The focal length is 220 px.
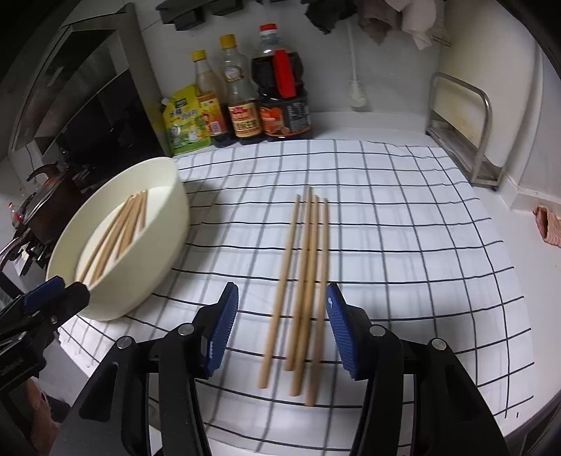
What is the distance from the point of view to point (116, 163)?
1.668 feet

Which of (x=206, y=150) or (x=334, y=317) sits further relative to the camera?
(x=206, y=150)

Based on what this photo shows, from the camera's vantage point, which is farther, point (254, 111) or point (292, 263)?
point (254, 111)

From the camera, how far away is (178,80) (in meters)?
0.386

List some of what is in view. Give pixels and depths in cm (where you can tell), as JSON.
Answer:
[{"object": "metal rack", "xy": [466, 133]}, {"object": "black grid", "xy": [403, 228], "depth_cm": 22.6}]

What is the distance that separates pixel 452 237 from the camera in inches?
7.79

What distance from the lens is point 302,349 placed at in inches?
6.37

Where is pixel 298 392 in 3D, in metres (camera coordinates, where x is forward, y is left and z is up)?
(0.139, -0.013, -0.121)

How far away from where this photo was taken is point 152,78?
364 mm

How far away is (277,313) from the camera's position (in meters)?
0.188

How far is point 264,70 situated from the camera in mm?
305

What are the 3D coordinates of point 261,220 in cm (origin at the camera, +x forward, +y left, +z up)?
(27.3, 2.6, 2.4)

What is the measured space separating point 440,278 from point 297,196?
207 mm

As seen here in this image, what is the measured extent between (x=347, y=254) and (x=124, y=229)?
0.326 m

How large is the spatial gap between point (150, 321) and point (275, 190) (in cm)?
24.1

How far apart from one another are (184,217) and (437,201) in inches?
13.28

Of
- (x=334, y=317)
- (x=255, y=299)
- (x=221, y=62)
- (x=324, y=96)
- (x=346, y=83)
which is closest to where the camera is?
(x=334, y=317)

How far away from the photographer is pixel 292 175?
32.6 centimetres
